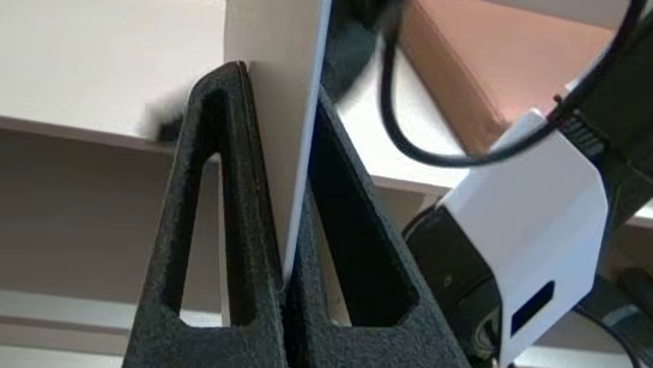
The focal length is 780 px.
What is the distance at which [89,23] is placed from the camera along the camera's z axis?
3.429 feet

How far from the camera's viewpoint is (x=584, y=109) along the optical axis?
18.91 inches

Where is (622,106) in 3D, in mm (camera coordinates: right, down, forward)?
(164, -45, 474)

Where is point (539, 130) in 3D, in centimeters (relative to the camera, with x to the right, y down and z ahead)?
(11.9, -3.2, 47.5)

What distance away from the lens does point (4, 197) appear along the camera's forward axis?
3.903 ft

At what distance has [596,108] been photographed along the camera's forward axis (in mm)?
478

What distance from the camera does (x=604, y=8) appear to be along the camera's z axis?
1456 mm

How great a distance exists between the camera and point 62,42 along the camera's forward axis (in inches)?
39.09

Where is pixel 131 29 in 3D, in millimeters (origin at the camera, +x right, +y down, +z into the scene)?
(-273, -218, 1068)

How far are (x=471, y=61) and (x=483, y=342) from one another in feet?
2.44

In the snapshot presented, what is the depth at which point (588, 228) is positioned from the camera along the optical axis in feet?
1.58

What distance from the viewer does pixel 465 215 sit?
1.597 ft

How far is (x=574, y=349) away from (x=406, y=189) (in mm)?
577

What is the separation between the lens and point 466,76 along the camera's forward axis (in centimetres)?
114.3
